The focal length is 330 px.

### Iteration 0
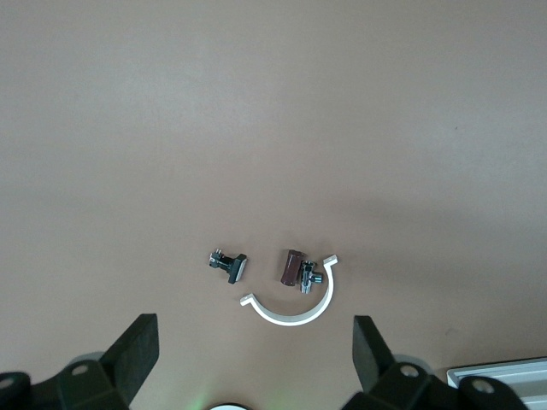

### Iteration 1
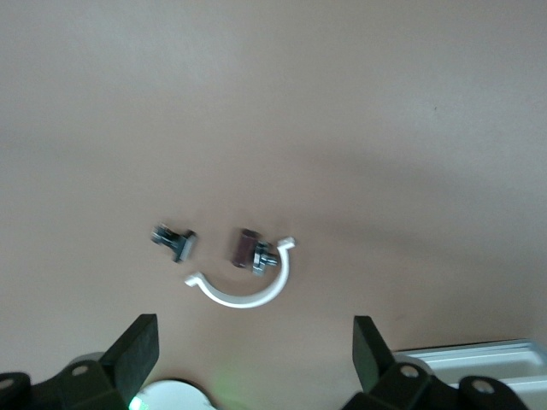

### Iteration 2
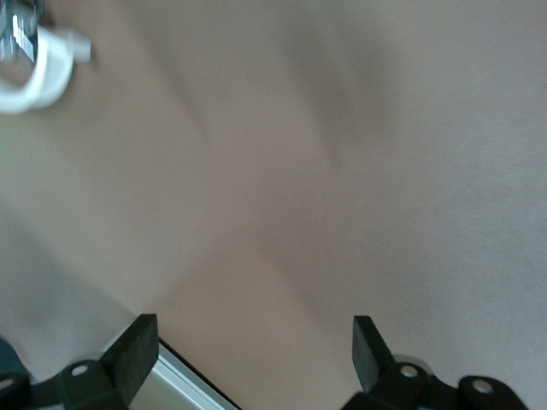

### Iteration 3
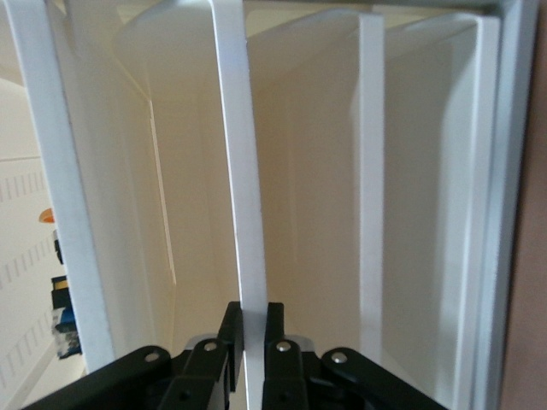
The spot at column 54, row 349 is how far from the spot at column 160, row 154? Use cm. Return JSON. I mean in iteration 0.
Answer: {"value_cm": 46.9}
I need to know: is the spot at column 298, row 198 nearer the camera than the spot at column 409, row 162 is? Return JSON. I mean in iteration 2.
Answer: {"value": false}
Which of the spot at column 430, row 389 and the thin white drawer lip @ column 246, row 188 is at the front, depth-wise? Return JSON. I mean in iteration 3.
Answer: {"value": "thin white drawer lip @ column 246, row 188"}
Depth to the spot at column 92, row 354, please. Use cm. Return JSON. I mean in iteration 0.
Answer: {"value_cm": 67.1}
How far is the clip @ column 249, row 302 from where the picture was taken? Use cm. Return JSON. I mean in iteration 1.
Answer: {"value_cm": 59.3}
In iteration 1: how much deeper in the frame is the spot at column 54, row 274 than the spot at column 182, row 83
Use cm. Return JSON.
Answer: {"value_cm": 9.5}
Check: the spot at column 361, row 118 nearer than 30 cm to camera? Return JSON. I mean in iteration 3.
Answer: {"value": true}
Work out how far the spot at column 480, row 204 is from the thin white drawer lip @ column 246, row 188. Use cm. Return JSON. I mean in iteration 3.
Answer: {"value_cm": 13.7}
